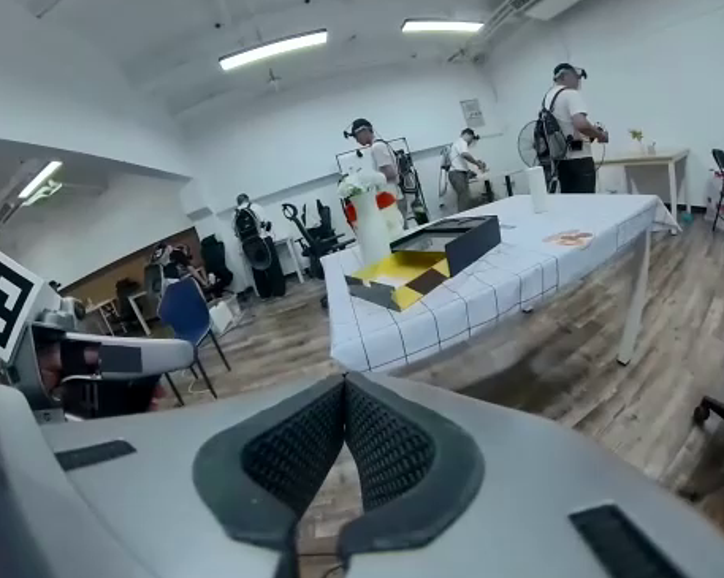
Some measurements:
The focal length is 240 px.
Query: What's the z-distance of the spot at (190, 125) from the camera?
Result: 2.82 m.
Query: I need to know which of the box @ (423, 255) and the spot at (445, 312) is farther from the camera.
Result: The box @ (423, 255).
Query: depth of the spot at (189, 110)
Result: 2.61 m.
